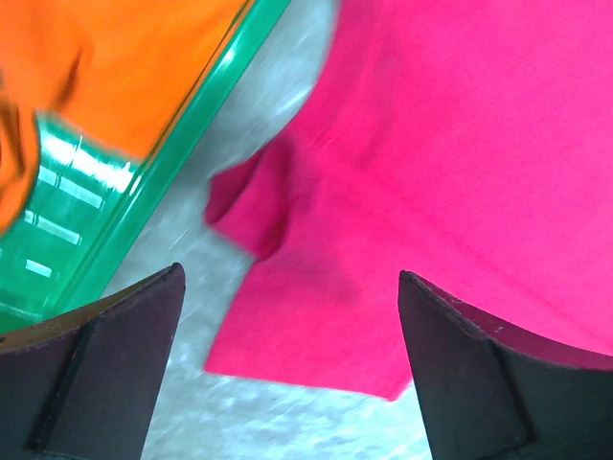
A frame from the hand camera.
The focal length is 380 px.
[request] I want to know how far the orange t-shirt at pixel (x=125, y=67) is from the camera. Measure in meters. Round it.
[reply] About 0.19 m
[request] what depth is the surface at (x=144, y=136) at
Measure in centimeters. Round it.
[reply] About 19 cm
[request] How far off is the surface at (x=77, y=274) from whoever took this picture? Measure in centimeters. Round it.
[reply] About 22 cm
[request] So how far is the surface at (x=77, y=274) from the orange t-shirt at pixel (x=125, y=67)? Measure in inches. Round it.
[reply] About 5 in
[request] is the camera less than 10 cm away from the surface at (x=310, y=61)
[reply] No
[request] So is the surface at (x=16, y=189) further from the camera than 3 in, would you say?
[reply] Yes
